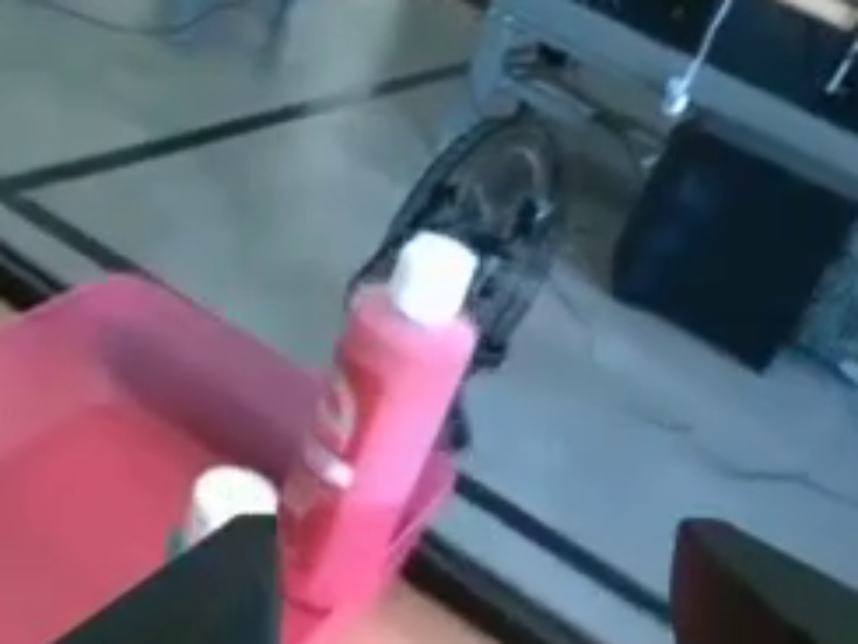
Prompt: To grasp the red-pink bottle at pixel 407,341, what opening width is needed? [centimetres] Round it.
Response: About 5 centimeters.

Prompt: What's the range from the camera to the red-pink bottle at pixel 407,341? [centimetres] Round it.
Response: About 42 centimeters.

